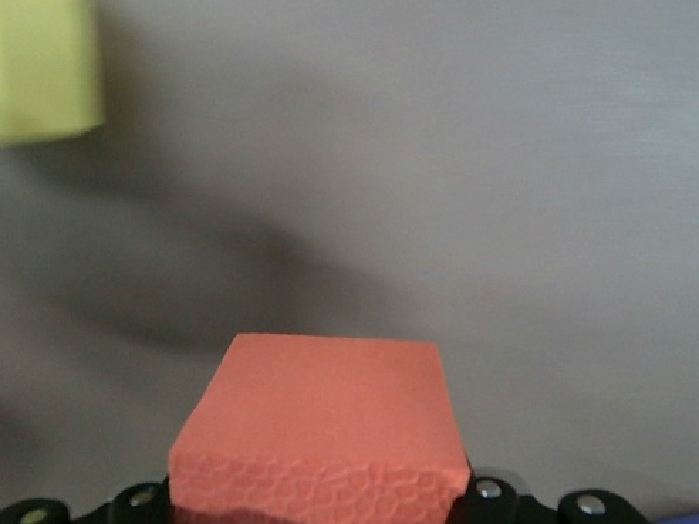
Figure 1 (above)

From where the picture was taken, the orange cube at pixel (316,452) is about 11 centimeters away.
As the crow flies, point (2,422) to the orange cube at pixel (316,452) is 26 centimeters.
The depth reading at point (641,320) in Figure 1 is 24 centimeters.
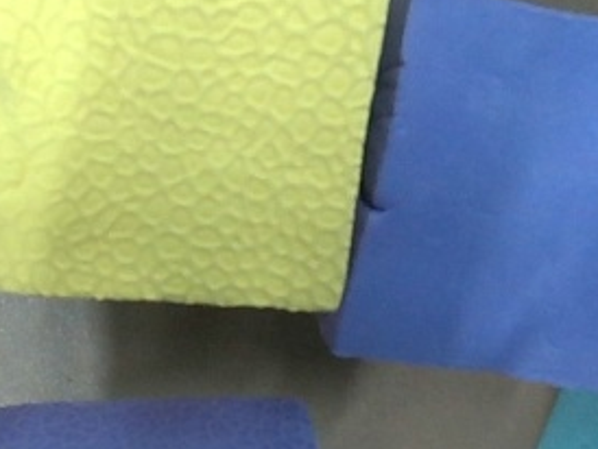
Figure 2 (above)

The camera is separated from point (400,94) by 13 centimeters.
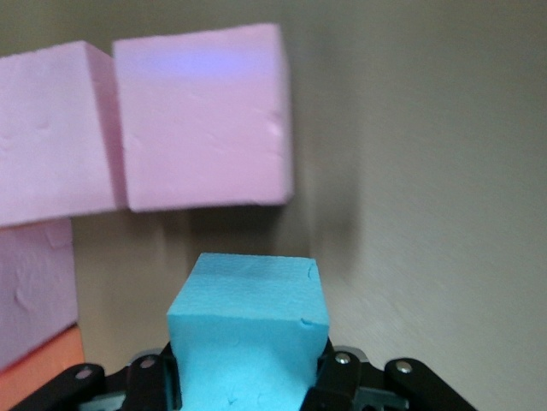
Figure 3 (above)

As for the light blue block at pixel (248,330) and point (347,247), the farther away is point (347,247).
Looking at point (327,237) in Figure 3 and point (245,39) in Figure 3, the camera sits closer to point (245,39) in Figure 3.
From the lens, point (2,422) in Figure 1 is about 29 centimeters away.
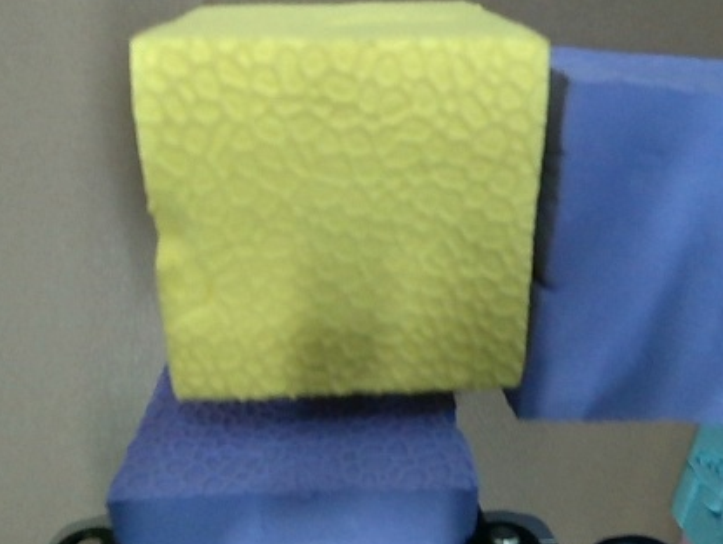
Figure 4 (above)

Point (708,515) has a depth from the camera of 19 centimeters.
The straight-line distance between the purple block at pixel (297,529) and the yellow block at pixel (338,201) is 6 centimeters.
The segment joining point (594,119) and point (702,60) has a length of 7 centimeters.
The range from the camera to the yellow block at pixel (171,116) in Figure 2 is 12 centimeters.
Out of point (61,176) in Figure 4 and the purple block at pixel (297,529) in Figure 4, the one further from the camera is point (61,176) in Figure 4.
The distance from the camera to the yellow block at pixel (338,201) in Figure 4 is 10 centimeters.
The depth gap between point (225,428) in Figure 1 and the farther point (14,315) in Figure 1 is 16 centimeters.
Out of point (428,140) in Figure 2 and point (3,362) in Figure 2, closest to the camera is point (428,140) in Figure 2.
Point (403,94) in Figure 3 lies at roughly 17 centimeters from the camera.
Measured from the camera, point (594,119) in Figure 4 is 10 centimeters away.
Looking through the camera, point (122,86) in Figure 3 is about 12 centimeters away.
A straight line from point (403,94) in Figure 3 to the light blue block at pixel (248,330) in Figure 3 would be 13 centimeters long.
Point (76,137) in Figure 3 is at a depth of 12 centimeters.
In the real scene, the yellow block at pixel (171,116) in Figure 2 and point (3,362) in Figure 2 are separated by 11 centimeters, point to point.
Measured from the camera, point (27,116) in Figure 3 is 12 centimeters away.
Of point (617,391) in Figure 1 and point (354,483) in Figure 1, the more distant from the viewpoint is point (617,391) in Figure 1.
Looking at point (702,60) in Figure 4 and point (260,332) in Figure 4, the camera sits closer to point (260,332) in Figure 4.
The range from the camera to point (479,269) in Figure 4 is 10 centimeters.
